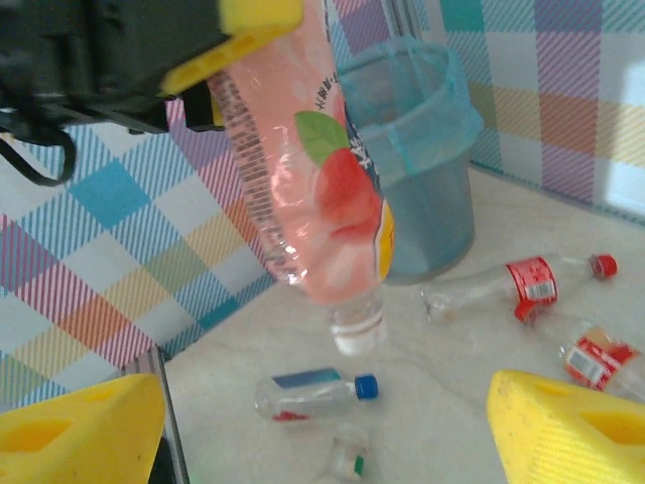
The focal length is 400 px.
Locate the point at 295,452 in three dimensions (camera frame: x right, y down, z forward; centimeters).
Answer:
(-2.9, 27.3, 51.5)

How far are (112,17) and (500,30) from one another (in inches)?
23.80

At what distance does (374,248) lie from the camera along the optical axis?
18.9 centimetres

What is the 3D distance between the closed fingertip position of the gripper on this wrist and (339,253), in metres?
0.097

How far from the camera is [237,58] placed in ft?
0.494

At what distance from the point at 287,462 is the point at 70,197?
1.650 ft

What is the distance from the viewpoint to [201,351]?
2.377ft

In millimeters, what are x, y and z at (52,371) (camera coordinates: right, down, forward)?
(-484, 234, 717)

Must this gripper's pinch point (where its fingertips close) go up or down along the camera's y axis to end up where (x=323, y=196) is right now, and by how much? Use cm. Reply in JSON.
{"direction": "up", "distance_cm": 5.6}

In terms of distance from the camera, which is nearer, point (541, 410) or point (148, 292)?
point (541, 410)

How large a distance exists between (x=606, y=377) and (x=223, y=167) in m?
0.606

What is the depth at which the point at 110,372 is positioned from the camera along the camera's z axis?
77.2 centimetres

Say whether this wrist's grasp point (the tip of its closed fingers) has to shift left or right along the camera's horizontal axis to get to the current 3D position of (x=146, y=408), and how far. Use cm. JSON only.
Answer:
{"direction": "left", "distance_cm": 3.9}

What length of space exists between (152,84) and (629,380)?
1.534 ft

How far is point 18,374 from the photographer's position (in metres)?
0.690

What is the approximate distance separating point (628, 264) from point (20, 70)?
2.111 feet

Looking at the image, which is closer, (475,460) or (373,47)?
(475,460)

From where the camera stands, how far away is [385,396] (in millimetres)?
521

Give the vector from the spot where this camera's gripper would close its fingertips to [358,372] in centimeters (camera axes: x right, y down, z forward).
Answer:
(5.6, 14.9, 47.0)

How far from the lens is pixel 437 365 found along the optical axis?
523 mm

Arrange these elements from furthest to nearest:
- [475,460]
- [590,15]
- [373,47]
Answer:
[373,47] > [590,15] > [475,460]

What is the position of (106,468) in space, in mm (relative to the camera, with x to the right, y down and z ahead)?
(-38, 40, 70)

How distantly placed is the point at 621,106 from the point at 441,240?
277 mm

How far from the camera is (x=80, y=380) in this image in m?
0.750

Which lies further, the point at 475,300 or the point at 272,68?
the point at 475,300

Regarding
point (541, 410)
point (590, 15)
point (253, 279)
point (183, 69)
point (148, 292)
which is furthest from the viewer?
point (253, 279)

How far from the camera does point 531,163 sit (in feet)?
2.240
